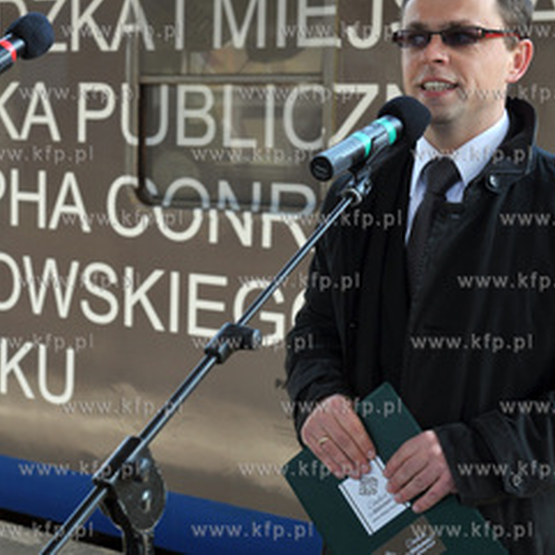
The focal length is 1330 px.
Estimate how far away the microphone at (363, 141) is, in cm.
171.0
